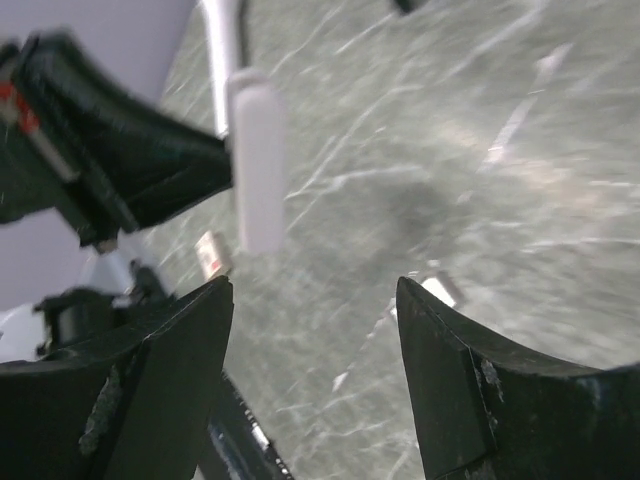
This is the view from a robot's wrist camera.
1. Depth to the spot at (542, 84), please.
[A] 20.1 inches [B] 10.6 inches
[B] 10.6 inches
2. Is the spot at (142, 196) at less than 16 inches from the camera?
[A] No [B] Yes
[B] Yes
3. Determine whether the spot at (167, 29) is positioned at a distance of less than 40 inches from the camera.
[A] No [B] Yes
[B] Yes
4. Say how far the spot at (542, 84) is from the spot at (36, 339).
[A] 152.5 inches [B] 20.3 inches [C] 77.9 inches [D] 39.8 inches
[B] 20.3 inches
